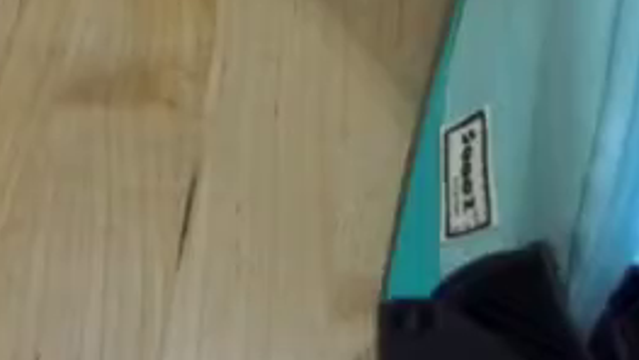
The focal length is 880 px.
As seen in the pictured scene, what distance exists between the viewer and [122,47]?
290mm

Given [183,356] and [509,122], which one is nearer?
[509,122]

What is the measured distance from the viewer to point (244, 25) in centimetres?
29.6

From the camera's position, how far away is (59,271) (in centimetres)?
25.7

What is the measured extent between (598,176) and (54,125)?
0.544ft

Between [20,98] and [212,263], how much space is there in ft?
0.266

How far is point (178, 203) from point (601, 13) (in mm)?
133

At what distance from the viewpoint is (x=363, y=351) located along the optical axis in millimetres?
251

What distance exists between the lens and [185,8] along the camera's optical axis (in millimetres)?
298

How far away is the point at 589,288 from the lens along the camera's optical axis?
0.599ft

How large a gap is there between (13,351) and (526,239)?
14.3 cm

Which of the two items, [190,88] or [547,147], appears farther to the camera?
[190,88]

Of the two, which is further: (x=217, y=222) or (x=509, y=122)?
(x=217, y=222)

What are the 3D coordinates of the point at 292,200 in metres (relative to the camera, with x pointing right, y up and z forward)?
(-0.008, -0.006, 0.270)

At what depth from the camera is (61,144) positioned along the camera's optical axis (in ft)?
0.897

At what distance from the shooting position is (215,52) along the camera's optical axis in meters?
0.291

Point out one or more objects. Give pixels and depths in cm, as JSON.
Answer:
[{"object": "bag", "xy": [603, 86], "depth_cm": 20.2}]

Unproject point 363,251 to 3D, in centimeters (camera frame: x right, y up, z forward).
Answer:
(1.3, -2.2, 26.4)
